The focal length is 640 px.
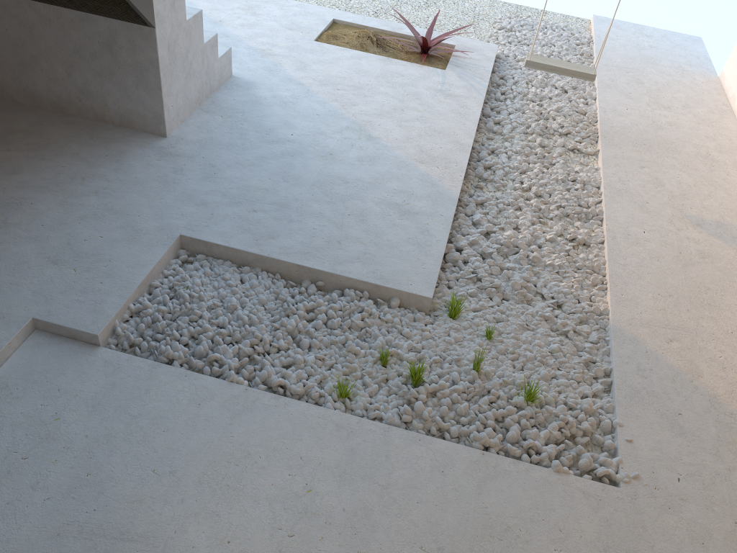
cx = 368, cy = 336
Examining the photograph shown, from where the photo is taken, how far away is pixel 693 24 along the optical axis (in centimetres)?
897

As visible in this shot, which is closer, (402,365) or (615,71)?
(402,365)

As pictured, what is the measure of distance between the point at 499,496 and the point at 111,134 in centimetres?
279

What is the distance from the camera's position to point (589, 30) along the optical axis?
614cm

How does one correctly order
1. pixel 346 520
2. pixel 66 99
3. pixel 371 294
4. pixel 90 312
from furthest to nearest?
pixel 66 99, pixel 371 294, pixel 90 312, pixel 346 520

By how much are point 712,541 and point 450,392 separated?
1041 mm

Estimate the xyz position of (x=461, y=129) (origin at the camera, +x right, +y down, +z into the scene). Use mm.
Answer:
(592, -1312, 4036)

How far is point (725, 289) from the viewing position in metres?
3.26

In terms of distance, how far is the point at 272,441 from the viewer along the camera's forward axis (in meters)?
2.25

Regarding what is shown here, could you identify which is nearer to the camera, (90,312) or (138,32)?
(90,312)

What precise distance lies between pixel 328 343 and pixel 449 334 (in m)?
0.54

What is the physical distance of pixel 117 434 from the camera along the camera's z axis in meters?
2.19

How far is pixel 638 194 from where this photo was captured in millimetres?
3855

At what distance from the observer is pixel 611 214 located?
11.9ft

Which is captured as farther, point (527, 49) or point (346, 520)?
point (527, 49)

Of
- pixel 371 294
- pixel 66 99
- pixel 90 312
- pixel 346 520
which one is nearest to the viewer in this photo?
pixel 346 520

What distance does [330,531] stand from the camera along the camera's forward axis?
6.67 feet

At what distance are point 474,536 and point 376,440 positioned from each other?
0.48 metres

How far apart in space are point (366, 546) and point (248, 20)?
14.2ft

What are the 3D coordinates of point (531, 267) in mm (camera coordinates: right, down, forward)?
(816, -346, 3180)

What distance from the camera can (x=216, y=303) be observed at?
2.70 m

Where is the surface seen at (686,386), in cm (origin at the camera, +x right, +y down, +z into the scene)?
(136, 21, 272)

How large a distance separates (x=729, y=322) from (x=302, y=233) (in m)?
2.10
